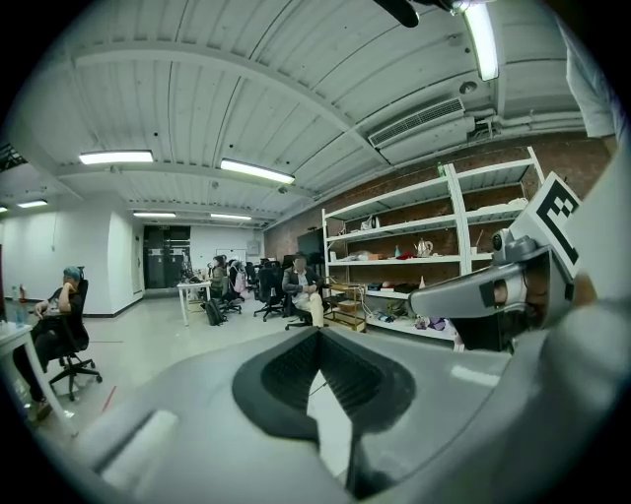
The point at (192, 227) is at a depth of 13.4 ft.
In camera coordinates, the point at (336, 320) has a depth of 7.2 ft.
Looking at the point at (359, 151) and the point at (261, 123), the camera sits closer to the point at (261, 123).
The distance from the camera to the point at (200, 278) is 7.8 ft.
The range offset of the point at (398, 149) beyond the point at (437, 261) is 1.2 ft.
